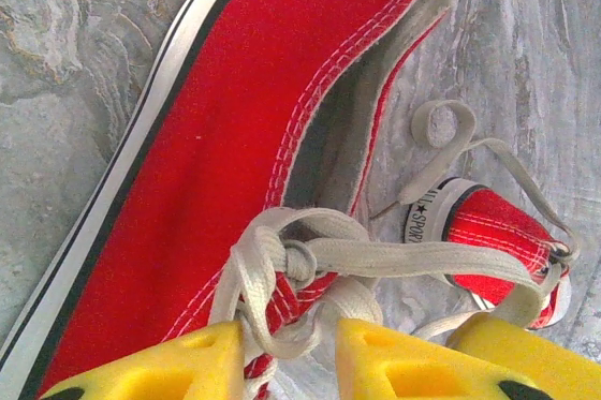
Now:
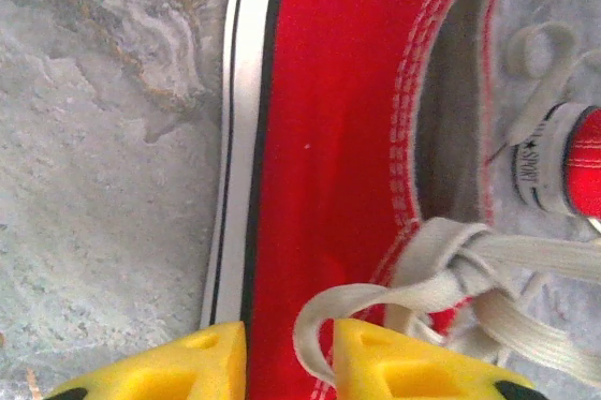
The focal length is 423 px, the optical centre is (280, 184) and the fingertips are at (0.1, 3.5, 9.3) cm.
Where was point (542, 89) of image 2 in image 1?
[438, 159]
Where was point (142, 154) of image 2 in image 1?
out of view
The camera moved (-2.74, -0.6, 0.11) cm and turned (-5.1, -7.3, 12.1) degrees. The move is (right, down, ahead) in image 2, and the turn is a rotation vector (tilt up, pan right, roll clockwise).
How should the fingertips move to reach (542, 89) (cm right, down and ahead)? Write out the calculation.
In image 1: (438, 159)
Lens distortion: small
With the camera's turn undone = (438, 159) rotated by (5.1, 7.3, -12.1) degrees = (491, 78)
Parallax in x = 491 - 542 = -51 px
Pixels from centre = 491 - 280 = 211 px
Depth = (focal length · move right - pixels from centre · move ahead) / parallax = (423 · (-2.74) - 211 · 0.11) / (-51) = (-1159.02 - 23.21) / (-51) = -1182.23 / (-51) = 23.2 cm
Right of the camera ≈ 14.6 cm
Down from the camera ≈ -5.2 cm
Offset = (right, down, depth) - fingertips = (14.6, -5.2, 23.2) - (0.1, 3.5, 9.3) = (14.5, -8.7, 13.9) cm
If I closed now, would that point be between the fingertips? no
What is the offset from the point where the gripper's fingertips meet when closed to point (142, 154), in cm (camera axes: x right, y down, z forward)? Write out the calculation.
In image 1: out of view, so can't triangulate
Depth ≈ 11.9 cm
Right of the camera = (x - centre x) · depth / focal length = (142 - 280) · 11.9 / 423 = -3.9 cm
Down from the camera = (y - centre y) · depth / focal length = (154 - 184) · 11.9 / 423 = -0.8 cm
Offset = (right, down, depth) - fingertips = (-3.9, -0.8, 11.9) - (0.1, 3.5, 9.3) = (-4.0, -4.3, 2.6) cm
If I closed now, would that point be between the fingertips? no
